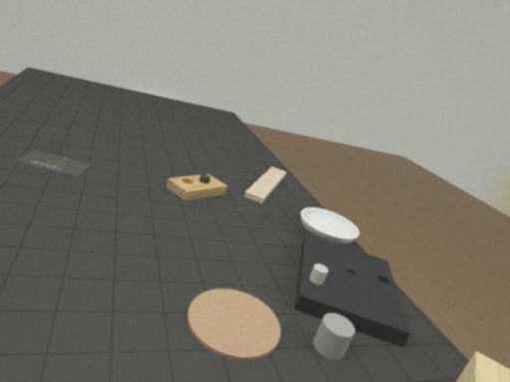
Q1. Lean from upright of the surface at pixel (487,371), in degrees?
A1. 90°

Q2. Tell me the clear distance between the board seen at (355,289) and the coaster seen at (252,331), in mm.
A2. 30 mm

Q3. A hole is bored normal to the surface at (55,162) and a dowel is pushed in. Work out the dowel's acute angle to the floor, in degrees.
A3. 90°

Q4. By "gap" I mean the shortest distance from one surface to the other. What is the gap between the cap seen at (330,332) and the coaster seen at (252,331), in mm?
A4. 34 mm

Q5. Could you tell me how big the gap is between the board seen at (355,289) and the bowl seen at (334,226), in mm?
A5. 10 mm

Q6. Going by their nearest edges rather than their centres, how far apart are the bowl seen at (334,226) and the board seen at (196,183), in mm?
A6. 128 mm

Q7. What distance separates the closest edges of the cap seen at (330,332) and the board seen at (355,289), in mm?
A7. 23 mm

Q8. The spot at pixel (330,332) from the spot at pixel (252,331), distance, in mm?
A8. 69 mm

